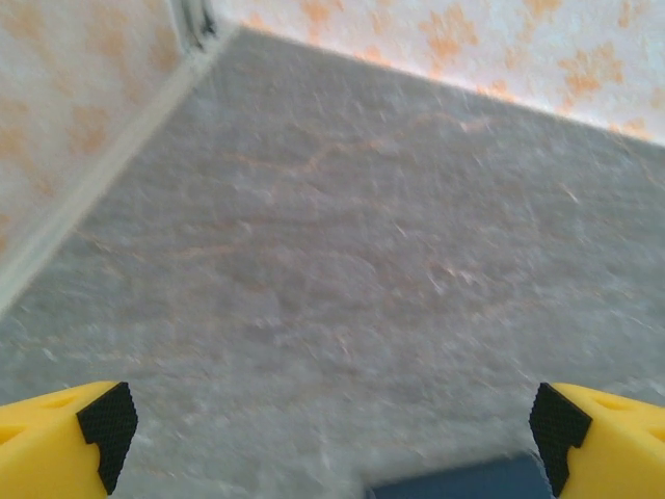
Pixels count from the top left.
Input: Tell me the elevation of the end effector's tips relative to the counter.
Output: I'd estimate 17.5 cm.
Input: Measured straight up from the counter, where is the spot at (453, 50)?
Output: It's 2.5 cm up.
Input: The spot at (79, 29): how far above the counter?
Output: Its height is 5.6 cm.
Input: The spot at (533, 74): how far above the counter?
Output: Its height is 2.3 cm.
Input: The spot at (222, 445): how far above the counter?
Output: Its height is 0.0 cm.
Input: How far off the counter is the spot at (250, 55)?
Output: Its height is 0.0 cm.
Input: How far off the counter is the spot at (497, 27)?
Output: It's 5.6 cm up.
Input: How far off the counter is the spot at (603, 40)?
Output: It's 6.8 cm up.
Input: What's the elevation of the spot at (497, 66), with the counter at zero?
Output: It's 2.1 cm up.
